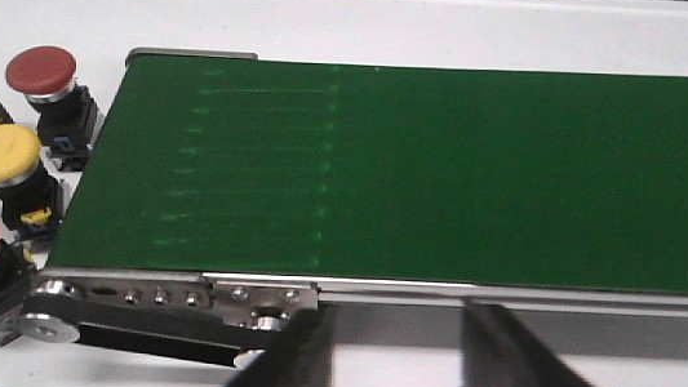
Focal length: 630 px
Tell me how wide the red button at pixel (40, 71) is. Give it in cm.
3.7 cm
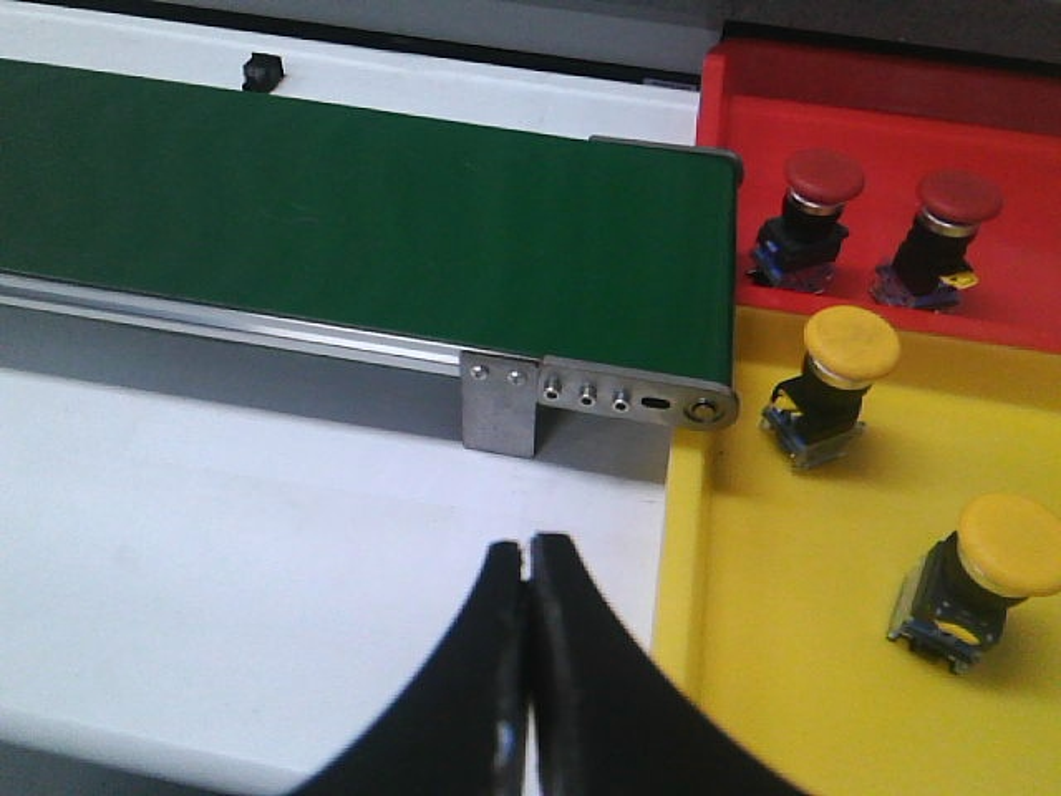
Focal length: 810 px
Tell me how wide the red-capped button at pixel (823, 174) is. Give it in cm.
3.5 cm
